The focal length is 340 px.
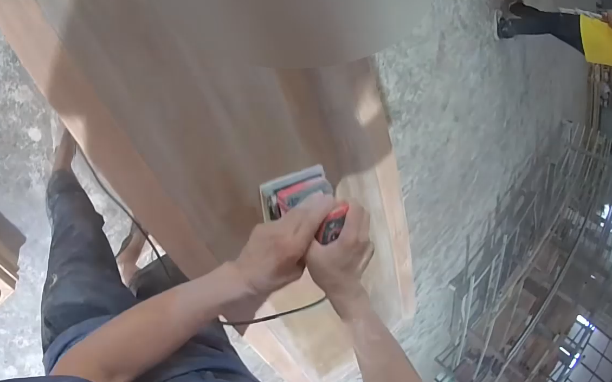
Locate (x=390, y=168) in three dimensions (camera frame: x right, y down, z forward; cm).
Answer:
(17.6, -4.7, 67.6)

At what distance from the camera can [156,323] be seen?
0.309m

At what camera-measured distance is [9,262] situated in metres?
0.748

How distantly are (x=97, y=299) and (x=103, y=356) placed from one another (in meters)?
0.217

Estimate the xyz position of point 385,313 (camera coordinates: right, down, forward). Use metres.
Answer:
(0.245, 0.347, 0.913)

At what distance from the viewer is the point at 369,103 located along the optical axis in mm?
586

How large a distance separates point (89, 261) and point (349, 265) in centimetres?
41.6

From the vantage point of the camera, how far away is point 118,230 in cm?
105.1

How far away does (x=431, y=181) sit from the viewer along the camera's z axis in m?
2.060

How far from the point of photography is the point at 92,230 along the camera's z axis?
53.8cm

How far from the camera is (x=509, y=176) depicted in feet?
9.768

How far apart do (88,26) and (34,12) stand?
7.6cm

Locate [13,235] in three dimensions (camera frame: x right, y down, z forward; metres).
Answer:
(-0.981, 0.141, 0.805)

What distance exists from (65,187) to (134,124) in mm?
402

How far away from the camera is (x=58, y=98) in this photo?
30.7 centimetres

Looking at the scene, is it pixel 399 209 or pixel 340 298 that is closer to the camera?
pixel 340 298

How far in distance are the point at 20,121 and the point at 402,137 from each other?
5.596 ft

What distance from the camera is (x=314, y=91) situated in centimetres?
51.7

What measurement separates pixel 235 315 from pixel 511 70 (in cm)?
280.1
